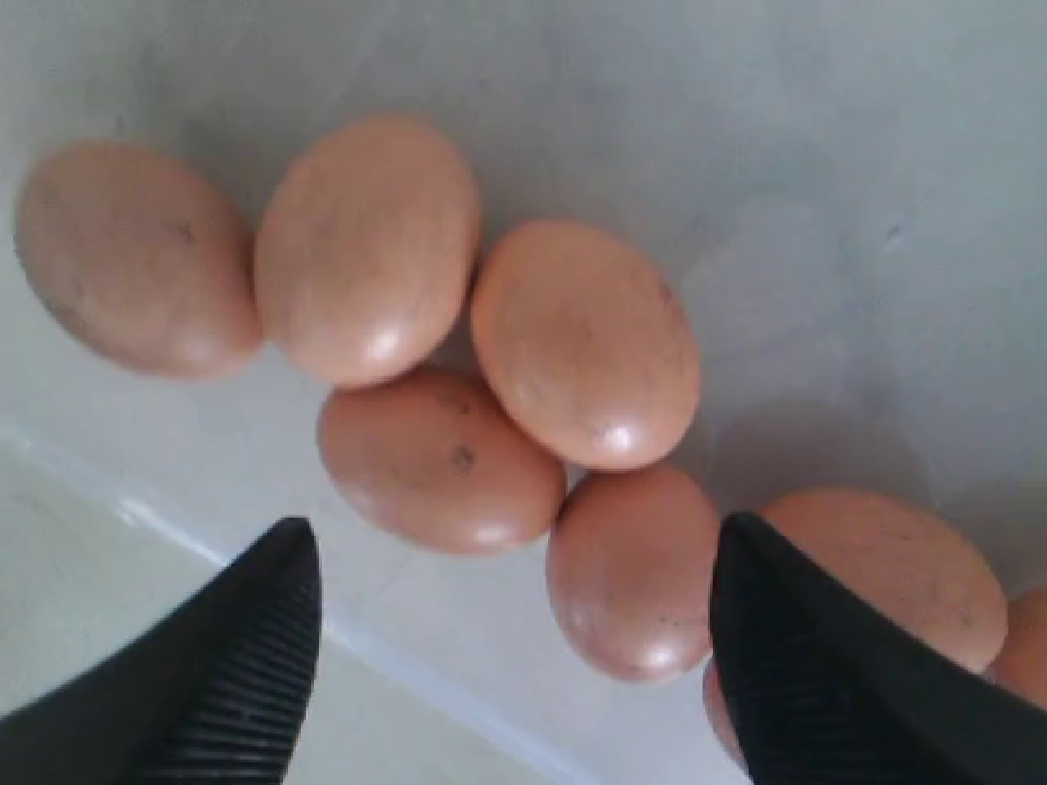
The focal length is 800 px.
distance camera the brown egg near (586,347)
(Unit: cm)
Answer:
~14.5 cm
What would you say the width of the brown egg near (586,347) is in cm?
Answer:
~5.1 cm
